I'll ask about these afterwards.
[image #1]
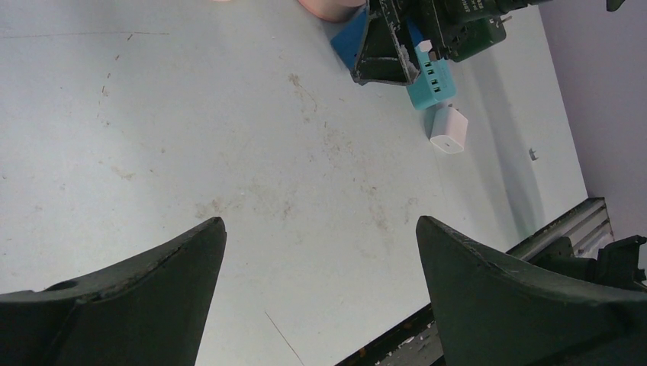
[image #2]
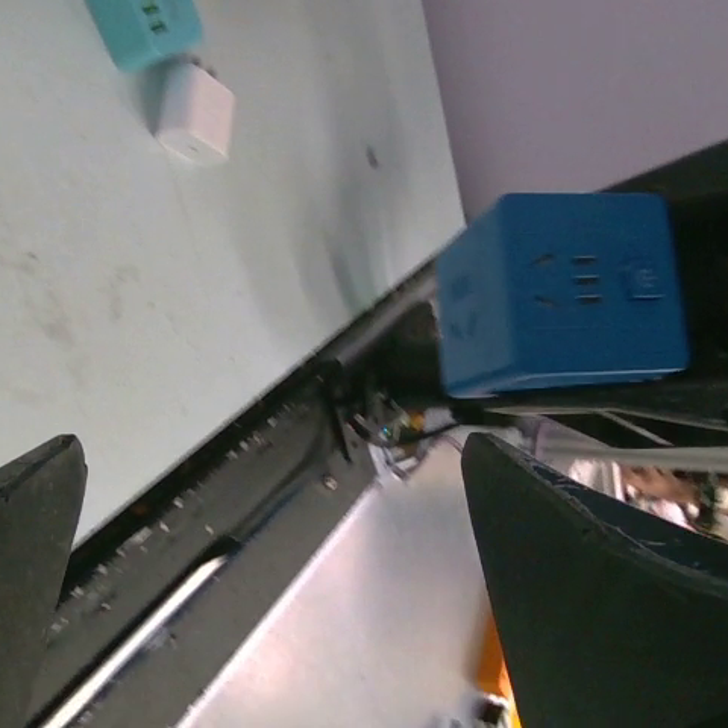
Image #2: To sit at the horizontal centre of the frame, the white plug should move right.
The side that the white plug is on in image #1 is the right.
